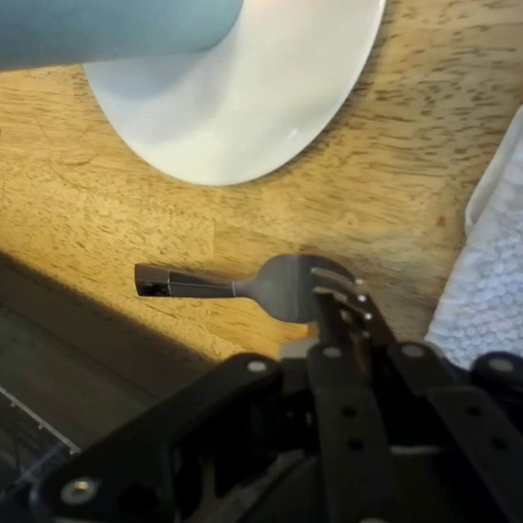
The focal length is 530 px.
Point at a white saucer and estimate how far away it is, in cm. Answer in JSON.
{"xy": [216, 111], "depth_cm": 24.9}
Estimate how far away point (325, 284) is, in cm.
18.1
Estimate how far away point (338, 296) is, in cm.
17.0
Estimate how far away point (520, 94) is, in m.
0.18
